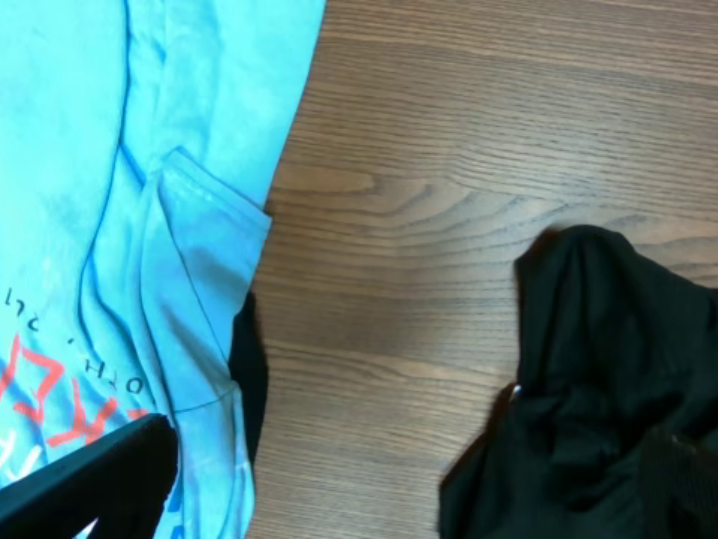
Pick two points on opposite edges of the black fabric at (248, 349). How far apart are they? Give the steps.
True size ~ 11.0 cm
Edges: (248, 295), (248, 449)
Size in pixels = 449 - 295 = 154 px
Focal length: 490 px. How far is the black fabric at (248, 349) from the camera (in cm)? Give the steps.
Depth = focal length * true size / size in pixels = 490 * 11.0 / 154 = 35.0 cm
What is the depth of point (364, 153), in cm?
32.9
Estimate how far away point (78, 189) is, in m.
0.307
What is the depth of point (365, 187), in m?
0.332
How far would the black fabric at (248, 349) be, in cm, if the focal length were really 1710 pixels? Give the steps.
Depth = focal length * true size / size in pixels = 1710 * 11.0 / 154 = 122.1 cm
